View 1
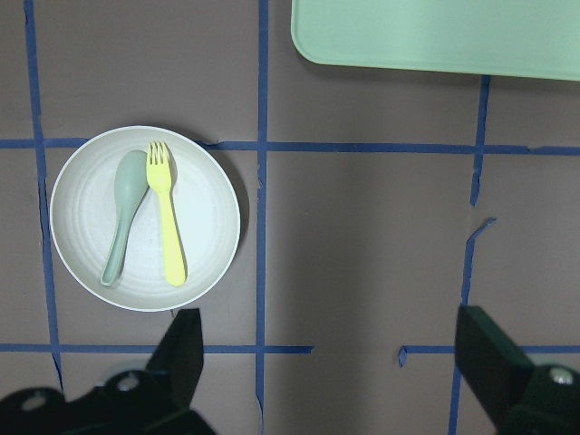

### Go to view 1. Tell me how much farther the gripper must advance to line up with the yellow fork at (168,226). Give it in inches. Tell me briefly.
Estimated 11.7 inches.

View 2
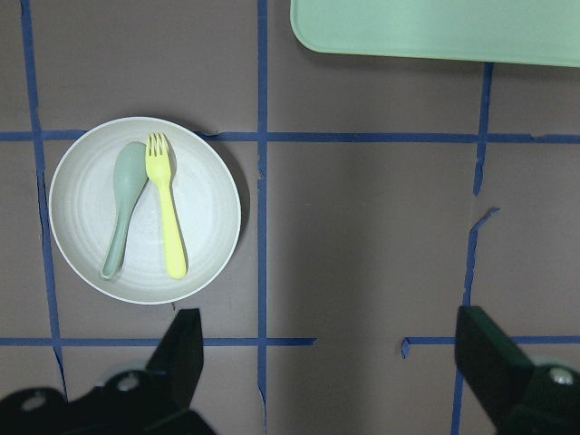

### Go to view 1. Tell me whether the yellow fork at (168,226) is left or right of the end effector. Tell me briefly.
The yellow fork at (168,226)? left.

